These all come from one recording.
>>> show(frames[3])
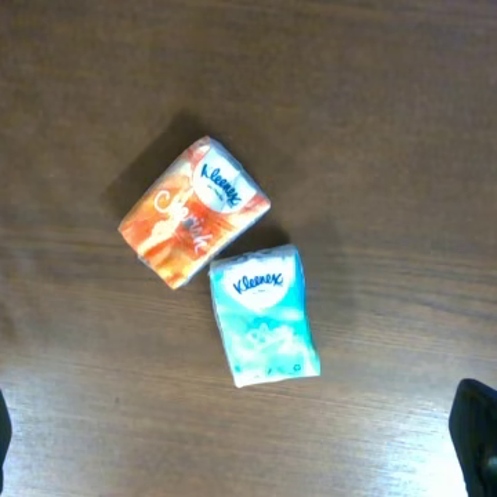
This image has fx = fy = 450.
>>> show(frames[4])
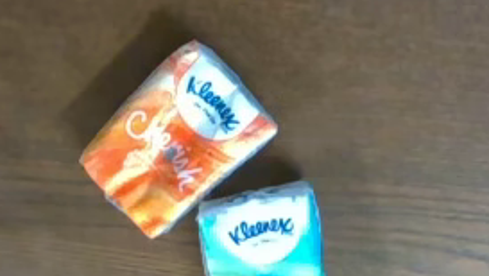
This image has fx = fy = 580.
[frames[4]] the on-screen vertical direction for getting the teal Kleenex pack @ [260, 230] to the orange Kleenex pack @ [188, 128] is up
